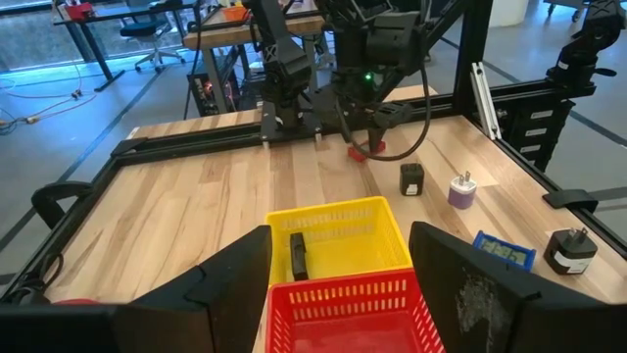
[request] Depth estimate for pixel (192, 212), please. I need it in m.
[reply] Pixel (192, 212) sits about 0.512 m away.
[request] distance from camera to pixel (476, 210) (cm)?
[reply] Estimated at 44.1 cm.
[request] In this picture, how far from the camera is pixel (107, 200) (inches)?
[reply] Close to 22.2 in.
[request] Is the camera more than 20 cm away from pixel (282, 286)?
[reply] Yes
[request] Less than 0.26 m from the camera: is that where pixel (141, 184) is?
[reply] No
